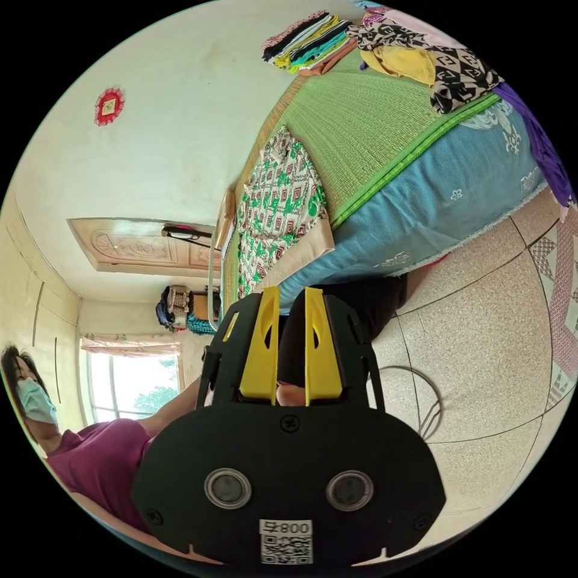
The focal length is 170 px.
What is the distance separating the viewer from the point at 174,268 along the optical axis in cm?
220.5

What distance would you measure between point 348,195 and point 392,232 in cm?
10.0

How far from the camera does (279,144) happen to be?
0.521 m

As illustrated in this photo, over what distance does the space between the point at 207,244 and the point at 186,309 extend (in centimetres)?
125.8

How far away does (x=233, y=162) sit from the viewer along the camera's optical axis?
99.6 centimetres

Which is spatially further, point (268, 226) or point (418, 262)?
point (268, 226)

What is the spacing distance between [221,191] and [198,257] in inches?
46.21

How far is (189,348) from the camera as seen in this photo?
288.3 centimetres

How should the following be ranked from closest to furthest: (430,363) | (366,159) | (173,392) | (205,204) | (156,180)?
(366,159), (430,363), (156,180), (205,204), (173,392)

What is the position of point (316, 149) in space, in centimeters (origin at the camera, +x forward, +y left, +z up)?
(33.8, -7.3, 37.6)

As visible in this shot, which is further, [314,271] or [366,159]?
[314,271]

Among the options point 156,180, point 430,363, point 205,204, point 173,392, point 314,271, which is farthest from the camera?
point 173,392

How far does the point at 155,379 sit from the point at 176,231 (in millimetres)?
2892

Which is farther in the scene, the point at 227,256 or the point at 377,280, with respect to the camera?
the point at 227,256

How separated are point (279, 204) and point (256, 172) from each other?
1.499 feet

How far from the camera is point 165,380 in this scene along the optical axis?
8.251 feet

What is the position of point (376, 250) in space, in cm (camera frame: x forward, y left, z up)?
(30.2, -17.5, 8.6)

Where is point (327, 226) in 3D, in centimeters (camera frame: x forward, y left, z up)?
(28.1, -7.1, 12.0)

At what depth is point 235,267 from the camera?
0.954m

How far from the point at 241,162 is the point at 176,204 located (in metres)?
0.708

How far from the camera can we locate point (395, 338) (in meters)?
0.690

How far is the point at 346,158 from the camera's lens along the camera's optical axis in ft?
0.829

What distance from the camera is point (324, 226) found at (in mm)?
280
